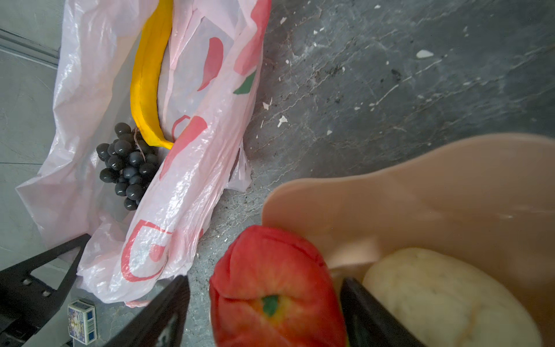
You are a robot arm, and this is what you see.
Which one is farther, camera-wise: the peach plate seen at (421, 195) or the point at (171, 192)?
the point at (171, 192)
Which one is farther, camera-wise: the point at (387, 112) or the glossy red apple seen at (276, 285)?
the point at (387, 112)
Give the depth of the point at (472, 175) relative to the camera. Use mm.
83mm
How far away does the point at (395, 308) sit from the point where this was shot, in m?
0.091m
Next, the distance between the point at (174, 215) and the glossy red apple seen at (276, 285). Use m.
0.100m
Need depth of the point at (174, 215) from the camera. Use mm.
150mm
